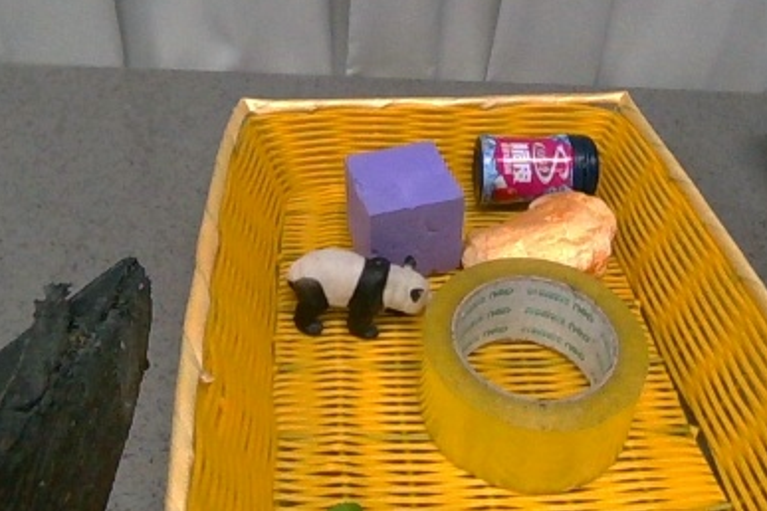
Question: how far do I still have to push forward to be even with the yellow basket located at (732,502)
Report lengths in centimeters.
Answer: 15.6 cm

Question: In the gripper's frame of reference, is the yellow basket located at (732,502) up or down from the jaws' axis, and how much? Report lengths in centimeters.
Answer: Down: 26.4 cm

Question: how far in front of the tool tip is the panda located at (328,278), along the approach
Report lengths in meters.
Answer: 0.257 m

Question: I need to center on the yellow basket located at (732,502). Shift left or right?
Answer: Right

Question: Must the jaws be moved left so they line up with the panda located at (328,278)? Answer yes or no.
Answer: Yes

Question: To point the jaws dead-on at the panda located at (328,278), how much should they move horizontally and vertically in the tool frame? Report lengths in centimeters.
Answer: Left: 4.8 cm, then down: 21.1 cm

